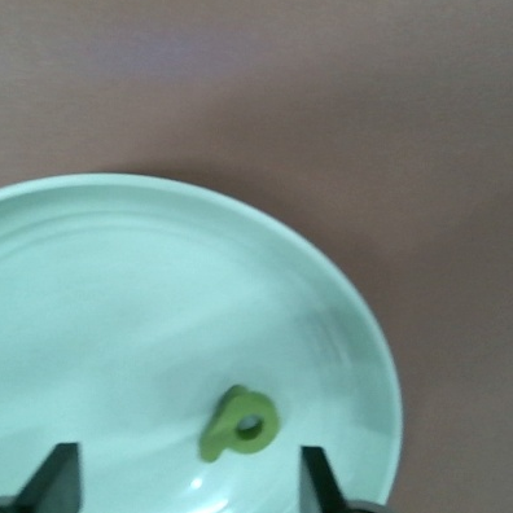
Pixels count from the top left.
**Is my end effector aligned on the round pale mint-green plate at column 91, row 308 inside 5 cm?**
nope

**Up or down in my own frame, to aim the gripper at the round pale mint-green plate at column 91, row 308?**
up

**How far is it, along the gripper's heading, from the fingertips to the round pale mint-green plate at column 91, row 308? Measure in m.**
roughly 0.018 m

